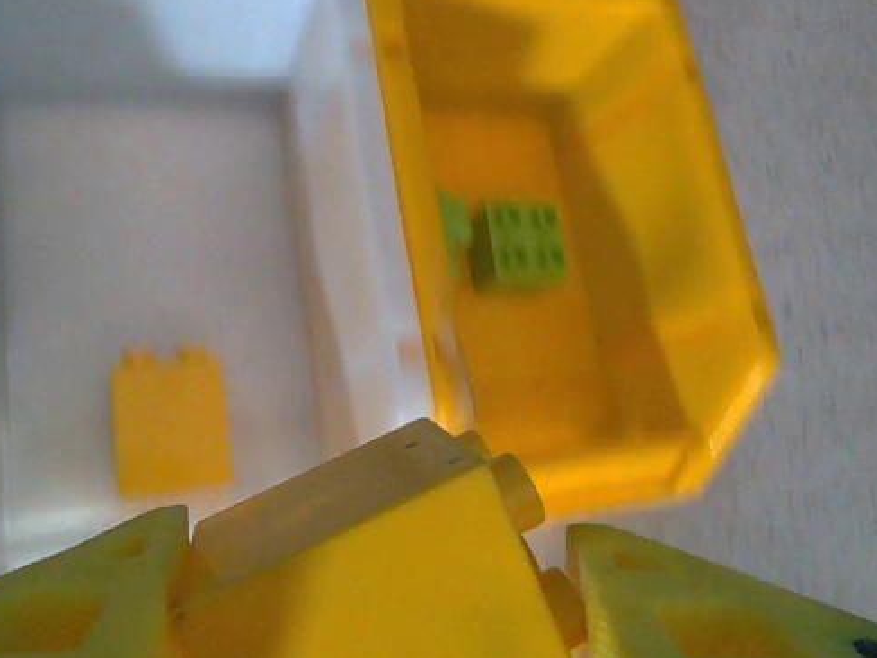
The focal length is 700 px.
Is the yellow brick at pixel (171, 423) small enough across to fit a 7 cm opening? yes
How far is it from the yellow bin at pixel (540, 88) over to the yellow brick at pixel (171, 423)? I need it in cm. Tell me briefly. Somewhere around 19.7 cm.
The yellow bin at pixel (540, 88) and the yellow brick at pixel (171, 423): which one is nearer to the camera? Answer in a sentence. That would be the yellow brick.
